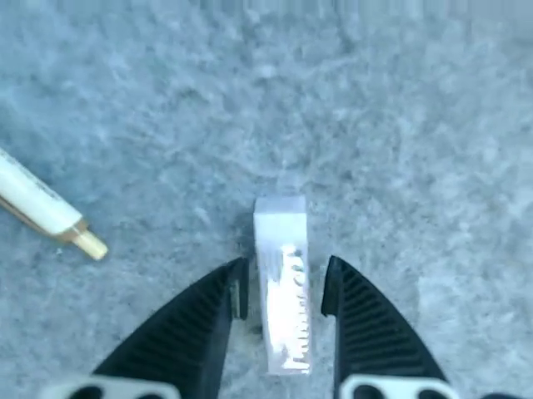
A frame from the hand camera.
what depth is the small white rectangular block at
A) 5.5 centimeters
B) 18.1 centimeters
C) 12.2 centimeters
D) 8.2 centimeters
C
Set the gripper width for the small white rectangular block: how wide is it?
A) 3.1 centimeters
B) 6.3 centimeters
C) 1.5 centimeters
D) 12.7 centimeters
C
